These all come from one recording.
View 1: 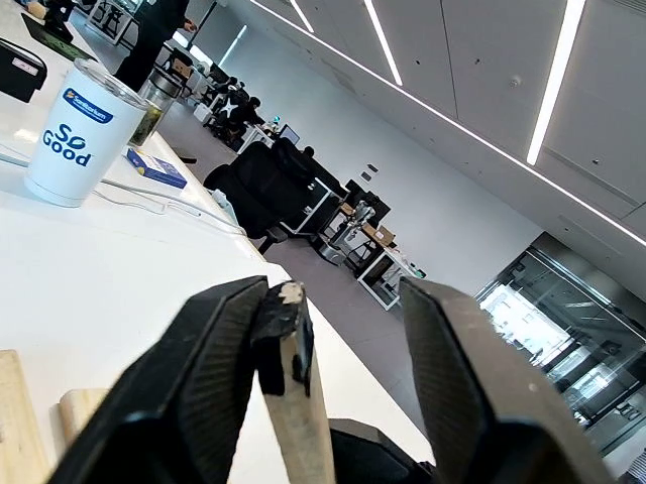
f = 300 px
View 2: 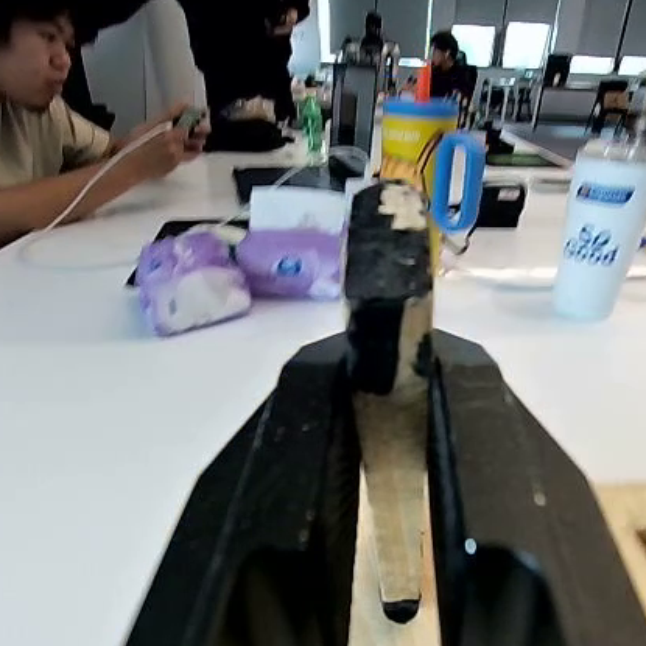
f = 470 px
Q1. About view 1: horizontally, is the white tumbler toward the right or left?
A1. Left

